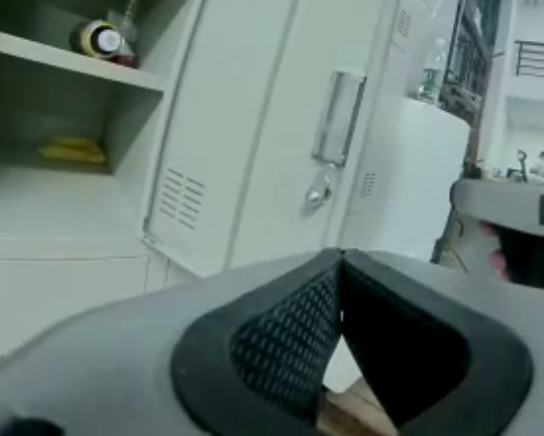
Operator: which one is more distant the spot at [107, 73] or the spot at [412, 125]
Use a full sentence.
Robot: For the spot at [107, 73] versus the spot at [412, 125], the deeper object is the spot at [412, 125].
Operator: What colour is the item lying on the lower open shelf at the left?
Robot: It is yellow.
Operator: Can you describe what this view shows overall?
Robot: A gripper with dark, textured fingers fills the bottom of the view, in front of a pale cabinet with a metal handle and vent slots. To the left are open shelves with a few items on them, and to the right is a white rounded object with a clear bottle on top. The scene looks tilted and appears to be indoors.
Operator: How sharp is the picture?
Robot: Somewhat soft and grainy
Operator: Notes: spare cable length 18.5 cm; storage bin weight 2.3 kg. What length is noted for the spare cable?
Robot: 18.5 cm
